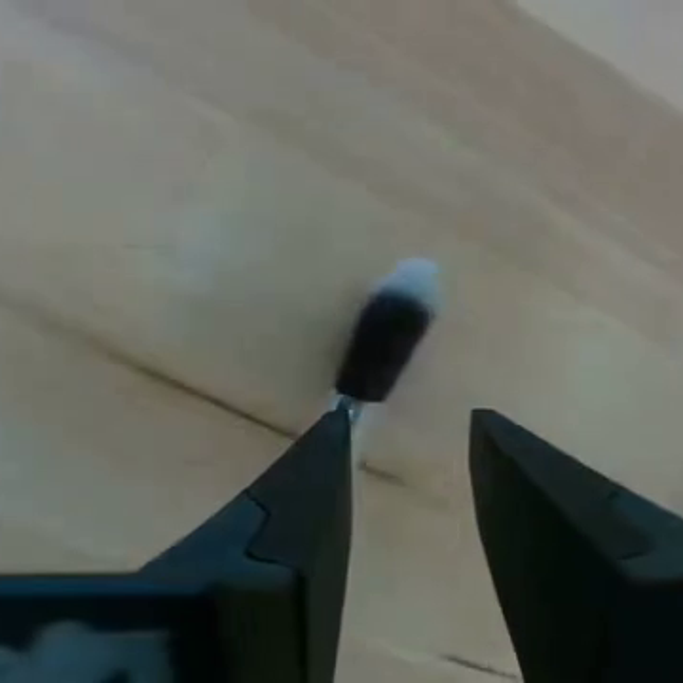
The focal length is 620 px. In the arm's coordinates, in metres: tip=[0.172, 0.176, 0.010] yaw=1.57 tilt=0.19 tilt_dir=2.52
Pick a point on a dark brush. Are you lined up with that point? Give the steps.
Dark brush: at (386, 342)
Going straight down, the gripper lands at: (401, 401)
Offset right in the image ≈ -0.004 m
Offset up in the image ≈ 0.014 m
Image right, in the arm's axes = (cos(yaw), sin(yaw)) = (cos(1.57), sin(1.57)) = (0.001, 1.000)
Image up, in the arm's axes = (-sin(yaw), cos(yaw)) = (-1.000, 0.001)
Move = offset right × image right + offset up × image up = -0.004 × (0.001, 1.000) + 0.014 × (-1.000, 0.001) = (-0.014, -0.004) m
Goal = tip + move = (0.172, 0.176) + (-0.014, -0.004) = (0.158, 0.172) m
Length of the move = √((-0.014)² + (-0.004)²) = 0.015 m
Lined up (within 0.02 m)? 0.015 < 0.02, so yes
